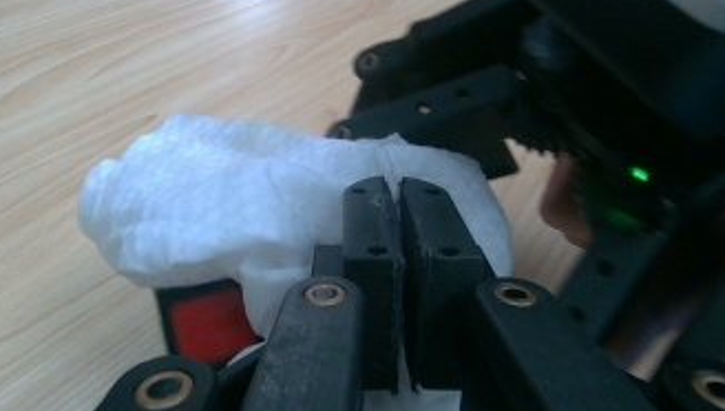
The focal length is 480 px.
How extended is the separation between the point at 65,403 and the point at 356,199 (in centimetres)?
13.4

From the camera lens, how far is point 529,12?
113mm

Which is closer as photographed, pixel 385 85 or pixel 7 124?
pixel 385 85

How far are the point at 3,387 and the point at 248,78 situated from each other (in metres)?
0.190

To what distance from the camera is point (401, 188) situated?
9.9cm

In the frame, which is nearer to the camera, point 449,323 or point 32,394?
point 449,323

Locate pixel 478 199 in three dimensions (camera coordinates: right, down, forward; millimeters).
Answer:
(25, -1, 105)

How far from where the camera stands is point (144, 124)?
0.792ft

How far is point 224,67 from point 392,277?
0.241 metres

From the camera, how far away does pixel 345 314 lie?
0.216 feet

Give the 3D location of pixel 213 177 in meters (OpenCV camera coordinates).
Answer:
(-0.032, -0.006, 0.103)

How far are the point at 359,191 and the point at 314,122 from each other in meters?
0.173

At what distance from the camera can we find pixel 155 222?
0.100 m

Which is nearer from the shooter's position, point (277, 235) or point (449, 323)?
point (449, 323)

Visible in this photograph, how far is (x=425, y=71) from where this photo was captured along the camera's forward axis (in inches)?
5.07

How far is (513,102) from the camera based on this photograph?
0.113 meters

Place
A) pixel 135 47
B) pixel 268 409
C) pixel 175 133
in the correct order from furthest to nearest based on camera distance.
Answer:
pixel 135 47, pixel 175 133, pixel 268 409

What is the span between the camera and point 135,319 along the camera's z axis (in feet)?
0.581

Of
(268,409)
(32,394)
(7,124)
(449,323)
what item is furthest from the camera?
(7,124)

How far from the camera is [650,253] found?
0.088 m

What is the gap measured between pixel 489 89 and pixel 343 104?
0.170m

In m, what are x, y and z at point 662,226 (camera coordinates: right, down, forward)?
(0.054, 0.004, 0.088)

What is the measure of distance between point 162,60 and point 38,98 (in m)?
0.068
